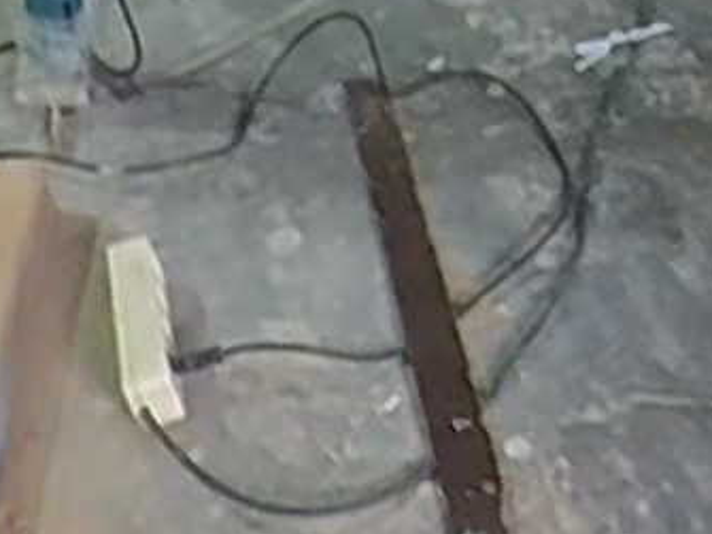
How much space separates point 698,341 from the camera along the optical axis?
131.8cm

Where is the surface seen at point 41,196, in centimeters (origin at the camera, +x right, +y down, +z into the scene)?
(-31.0, -6.9, 145.6)

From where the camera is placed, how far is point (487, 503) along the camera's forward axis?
1.18m

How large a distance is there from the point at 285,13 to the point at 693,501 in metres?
0.85

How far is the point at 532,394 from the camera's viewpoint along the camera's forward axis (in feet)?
4.22

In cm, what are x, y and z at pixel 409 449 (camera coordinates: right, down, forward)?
(4.4, 15.1, 125.3)

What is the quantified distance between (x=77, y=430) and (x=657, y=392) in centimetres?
48.9

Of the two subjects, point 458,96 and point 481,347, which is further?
point 458,96

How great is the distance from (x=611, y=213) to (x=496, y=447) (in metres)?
0.32

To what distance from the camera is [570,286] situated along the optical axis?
137.1cm

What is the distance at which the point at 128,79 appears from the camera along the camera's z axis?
1.68m

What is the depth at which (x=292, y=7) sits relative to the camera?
1.81 m

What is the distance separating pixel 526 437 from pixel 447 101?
48.3cm

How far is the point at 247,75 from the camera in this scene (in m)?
1.69

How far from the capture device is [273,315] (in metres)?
1.38

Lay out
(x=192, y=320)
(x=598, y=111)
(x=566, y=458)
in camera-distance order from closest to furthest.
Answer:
1. (x=566, y=458)
2. (x=192, y=320)
3. (x=598, y=111)

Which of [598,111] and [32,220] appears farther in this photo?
[598,111]

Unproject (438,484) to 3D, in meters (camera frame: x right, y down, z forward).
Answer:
(0.066, 0.173, 1.214)

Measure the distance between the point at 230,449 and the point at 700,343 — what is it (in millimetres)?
419

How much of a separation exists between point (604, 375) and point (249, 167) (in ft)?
1.50

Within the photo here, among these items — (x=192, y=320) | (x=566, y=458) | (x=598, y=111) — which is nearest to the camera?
(x=566, y=458)

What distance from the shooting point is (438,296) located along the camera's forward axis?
4.492 feet
